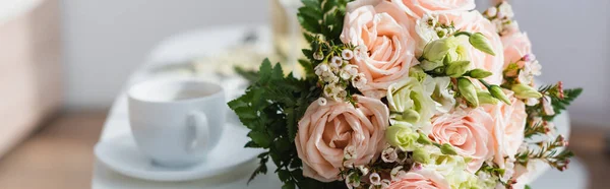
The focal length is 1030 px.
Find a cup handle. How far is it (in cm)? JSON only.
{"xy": [197, 132], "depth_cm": 90.7}
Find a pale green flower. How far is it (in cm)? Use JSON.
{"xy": [411, 104], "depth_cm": 78.2}
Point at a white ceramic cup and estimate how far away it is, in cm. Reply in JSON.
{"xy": [176, 119], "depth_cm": 90.2}
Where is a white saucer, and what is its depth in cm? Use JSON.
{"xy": [145, 169], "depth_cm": 91.9}
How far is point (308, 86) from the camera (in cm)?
84.8
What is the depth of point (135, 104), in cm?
91.1
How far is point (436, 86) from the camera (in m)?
0.79
